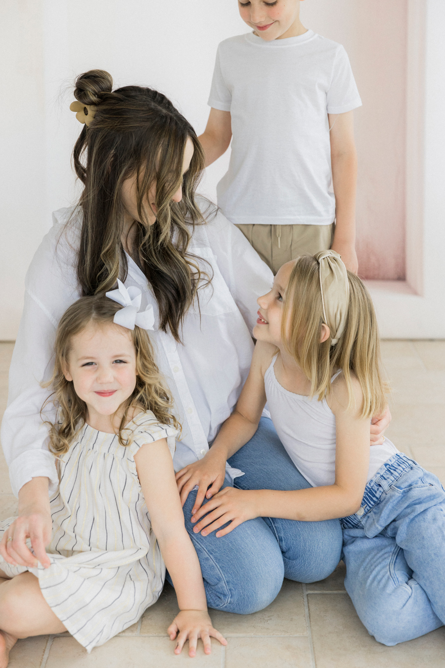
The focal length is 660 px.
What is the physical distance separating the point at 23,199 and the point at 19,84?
0.55 m

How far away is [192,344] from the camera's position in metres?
1.63

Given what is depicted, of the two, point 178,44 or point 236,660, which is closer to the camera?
point 236,660

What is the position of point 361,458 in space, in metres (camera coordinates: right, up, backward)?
(0.31, -0.28, -1.48)

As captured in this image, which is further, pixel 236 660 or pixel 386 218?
pixel 386 218

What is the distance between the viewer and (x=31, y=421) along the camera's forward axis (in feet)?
4.81

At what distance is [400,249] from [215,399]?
2213 mm

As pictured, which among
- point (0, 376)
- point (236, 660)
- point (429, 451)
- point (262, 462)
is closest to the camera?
point (236, 660)

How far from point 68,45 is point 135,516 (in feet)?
8.53

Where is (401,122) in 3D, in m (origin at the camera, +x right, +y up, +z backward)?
(0.91, 1.07, -3.34)

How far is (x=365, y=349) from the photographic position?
1496mm

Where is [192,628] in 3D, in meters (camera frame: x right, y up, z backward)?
(-0.06, -0.62, -1.38)

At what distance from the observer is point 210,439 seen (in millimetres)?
1668

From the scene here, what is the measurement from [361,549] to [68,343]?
813mm

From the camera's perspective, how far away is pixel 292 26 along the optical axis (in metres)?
1.90

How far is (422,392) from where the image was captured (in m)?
2.75

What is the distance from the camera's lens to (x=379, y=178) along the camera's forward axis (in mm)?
3432

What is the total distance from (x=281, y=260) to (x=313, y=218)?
156mm

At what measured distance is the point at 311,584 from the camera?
5.20 feet

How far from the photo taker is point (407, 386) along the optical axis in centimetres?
282

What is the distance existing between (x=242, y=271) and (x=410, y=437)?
3.32 ft

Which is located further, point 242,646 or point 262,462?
point 262,462

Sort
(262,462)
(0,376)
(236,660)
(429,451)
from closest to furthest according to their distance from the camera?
(236,660), (262,462), (429,451), (0,376)
